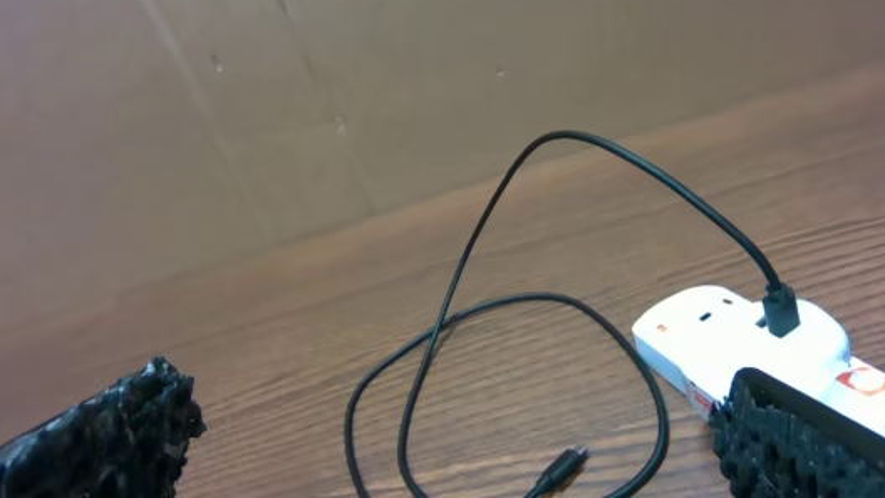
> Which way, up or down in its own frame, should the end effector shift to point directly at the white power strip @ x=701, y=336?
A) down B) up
A) down
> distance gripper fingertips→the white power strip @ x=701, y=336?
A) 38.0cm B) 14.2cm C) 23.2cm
C) 23.2cm
